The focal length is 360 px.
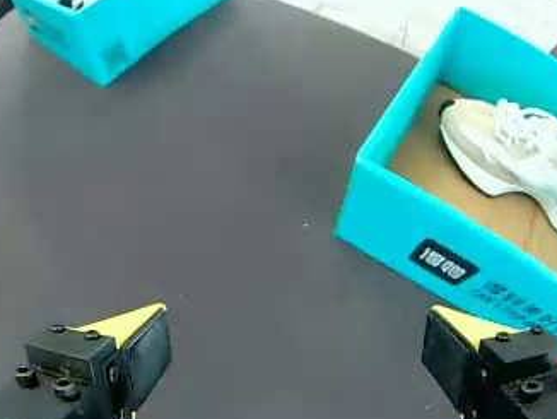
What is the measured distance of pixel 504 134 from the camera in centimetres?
33.4

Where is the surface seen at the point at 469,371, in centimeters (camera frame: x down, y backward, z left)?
(4.5, -8.0, -5.0)

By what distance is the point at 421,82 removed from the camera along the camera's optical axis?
0.35 meters

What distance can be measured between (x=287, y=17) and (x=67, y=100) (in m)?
0.40

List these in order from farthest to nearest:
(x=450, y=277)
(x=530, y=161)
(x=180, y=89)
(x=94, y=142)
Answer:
(x=180, y=89) > (x=94, y=142) > (x=530, y=161) > (x=450, y=277)

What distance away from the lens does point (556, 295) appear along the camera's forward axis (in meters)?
0.22

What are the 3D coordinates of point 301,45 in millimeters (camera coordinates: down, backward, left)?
(-256, -522, -34)

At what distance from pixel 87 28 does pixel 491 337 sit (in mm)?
530

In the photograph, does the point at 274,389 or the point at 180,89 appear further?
the point at 180,89

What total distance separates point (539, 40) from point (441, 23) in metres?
0.84

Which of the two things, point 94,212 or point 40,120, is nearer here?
point 94,212

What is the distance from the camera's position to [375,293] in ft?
1.16

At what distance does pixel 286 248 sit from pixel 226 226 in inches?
2.73

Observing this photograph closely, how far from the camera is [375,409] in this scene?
0.984 feet

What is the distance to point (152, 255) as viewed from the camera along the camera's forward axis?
1.227 feet

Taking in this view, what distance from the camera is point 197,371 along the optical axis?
0.32 m

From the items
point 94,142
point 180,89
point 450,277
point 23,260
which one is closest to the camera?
point 450,277

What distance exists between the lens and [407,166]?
41.2 centimetres

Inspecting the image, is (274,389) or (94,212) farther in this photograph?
(94,212)

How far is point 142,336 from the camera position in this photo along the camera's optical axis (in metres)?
0.10

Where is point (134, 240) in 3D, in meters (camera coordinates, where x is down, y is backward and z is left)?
(0.036, -0.383, 0.163)

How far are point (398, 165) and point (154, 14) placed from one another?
0.43 meters

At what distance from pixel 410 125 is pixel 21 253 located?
0.53m
